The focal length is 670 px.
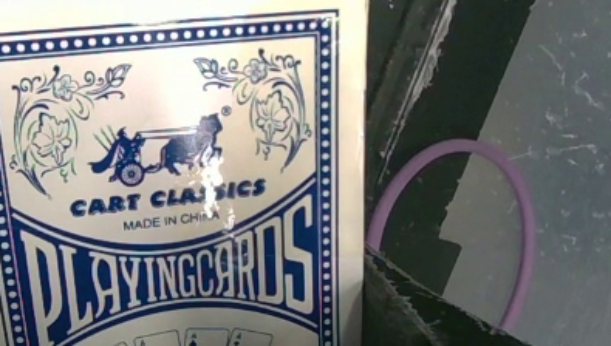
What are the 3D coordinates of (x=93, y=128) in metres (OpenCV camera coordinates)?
(-0.030, -0.006, 0.092)

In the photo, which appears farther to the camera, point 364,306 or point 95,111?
point 364,306

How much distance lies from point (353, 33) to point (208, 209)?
0.035 meters

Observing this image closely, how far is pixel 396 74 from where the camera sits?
368 mm

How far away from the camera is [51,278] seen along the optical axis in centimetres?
9.7

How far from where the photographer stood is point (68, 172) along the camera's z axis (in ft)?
0.303

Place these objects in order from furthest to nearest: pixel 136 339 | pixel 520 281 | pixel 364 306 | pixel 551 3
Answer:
1. pixel 520 281
2. pixel 551 3
3. pixel 364 306
4. pixel 136 339

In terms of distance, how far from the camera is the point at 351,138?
10.6 centimetres

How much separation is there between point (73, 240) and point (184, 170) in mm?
19

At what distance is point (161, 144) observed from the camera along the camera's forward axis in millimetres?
96

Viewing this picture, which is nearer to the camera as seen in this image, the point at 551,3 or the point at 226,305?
the point at 226,305

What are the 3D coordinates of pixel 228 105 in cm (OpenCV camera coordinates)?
(-1.2, -1.0, 9.7)

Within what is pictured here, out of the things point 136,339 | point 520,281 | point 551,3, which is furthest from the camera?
point 520,281

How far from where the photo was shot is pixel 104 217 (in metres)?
0.096

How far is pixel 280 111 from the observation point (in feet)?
0.329

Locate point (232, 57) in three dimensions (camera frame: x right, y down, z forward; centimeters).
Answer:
(-1.1, -1.7, 9.5)

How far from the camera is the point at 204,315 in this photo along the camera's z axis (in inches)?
3.72

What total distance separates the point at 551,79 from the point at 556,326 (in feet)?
0.518

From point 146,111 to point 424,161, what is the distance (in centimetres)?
30.1

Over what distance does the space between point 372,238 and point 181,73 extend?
0.294 meters

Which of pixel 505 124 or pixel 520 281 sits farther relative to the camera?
pixel 520 281

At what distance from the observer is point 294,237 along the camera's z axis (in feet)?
0.352

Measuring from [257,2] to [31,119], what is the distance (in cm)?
3.6
